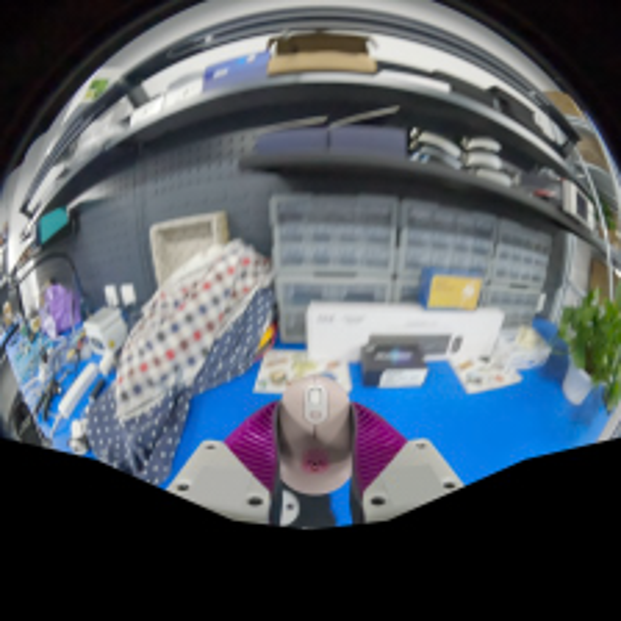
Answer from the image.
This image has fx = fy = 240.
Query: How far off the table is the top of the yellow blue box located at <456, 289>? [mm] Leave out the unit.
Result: 234
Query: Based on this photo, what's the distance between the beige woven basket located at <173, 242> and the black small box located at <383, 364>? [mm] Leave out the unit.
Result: 742
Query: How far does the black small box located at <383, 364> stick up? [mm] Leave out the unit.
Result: 55
